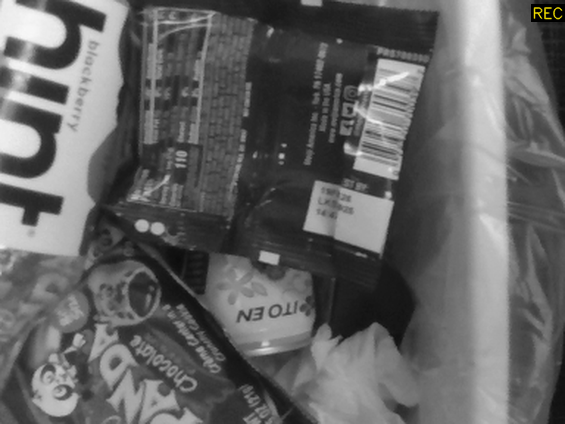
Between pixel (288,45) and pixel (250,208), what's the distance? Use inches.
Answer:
2.2 in
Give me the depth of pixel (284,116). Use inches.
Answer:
11.7 in
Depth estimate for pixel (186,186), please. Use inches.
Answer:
11.9 in
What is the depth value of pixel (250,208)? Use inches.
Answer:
11.9 in
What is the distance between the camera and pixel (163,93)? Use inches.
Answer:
11.8 in
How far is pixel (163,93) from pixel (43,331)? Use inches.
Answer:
3.7 in
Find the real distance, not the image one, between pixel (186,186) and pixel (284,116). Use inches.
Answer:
1.6 in
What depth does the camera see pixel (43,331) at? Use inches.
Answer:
12.6 in
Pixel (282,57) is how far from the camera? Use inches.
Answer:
11.6 in
